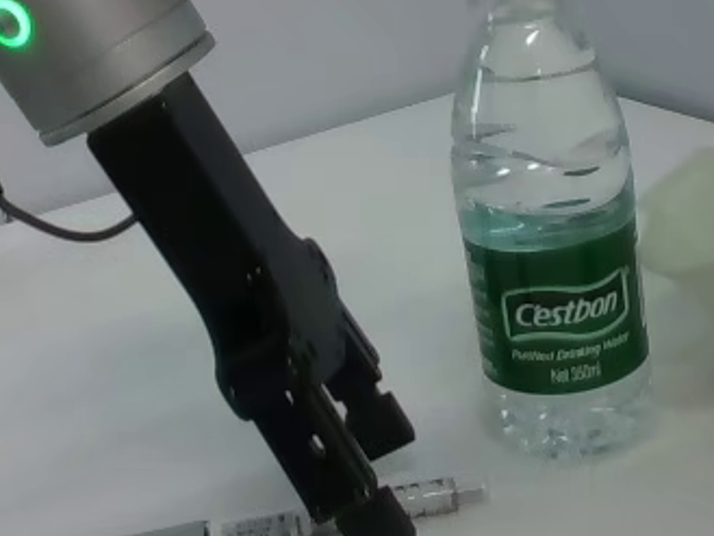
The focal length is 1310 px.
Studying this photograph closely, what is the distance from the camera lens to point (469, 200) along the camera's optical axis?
432mm

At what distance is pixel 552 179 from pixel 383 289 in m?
0.226

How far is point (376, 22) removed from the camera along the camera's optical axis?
0.909 metres

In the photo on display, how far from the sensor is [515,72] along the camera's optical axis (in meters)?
0.415

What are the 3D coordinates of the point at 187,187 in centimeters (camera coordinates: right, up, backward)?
(-4.6, 2.2, -35.8)

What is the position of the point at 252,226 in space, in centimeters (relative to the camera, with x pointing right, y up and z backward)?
(-2.9, 1.2, -37.1)

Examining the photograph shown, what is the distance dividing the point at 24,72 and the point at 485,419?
232 millimetres

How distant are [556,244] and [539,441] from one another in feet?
0.253

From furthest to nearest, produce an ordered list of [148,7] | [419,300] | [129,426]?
[419,300] > [129,426] > [148,7]

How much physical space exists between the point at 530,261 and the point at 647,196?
4.71 inches

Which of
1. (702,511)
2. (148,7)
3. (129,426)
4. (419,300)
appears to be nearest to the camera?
(148,7)

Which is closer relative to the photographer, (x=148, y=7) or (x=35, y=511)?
(x=148, y=7)

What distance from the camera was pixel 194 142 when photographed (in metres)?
0.358

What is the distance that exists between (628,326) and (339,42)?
0.504m

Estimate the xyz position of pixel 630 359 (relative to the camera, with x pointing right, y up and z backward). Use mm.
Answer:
(93, -31, -445)

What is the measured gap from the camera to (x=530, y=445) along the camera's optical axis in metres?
0.460

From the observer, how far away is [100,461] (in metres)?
0.520

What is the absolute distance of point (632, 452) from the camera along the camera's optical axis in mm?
455

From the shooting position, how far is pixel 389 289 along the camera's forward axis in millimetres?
632

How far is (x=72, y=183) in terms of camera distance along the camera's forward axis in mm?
856

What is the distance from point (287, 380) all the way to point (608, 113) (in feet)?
0.465

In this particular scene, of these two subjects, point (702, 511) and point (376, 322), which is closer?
point (702, 511)
